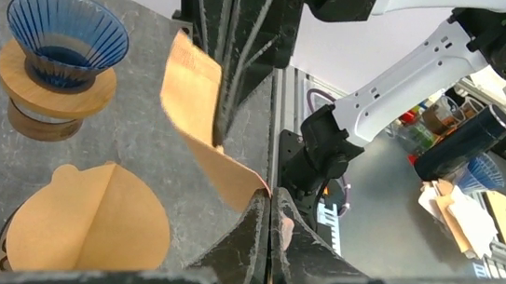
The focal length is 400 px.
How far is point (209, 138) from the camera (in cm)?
19.3
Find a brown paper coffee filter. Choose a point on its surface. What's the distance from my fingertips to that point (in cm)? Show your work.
Where the fingertips would meet: pixel (270, 194), depth ~ 14.9 cm
Brown paper coffee filter: pixel (89, 224), depth ~ 31.2 cm
Forward = object depth - fingertip depth = 31.2 - 14.9 = 16.3 cm
Right of the fingertips ~ -14.2 cm
Down from the fingertips ~ 4.4 cm
Total distance = sqrt(forward**2 + right**2 + down**2) = sqrt(16.3**2 + (-14.2)**2 + 4.4**2) = 22.1 cm
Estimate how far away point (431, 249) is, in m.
0.760
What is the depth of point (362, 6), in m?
0.328
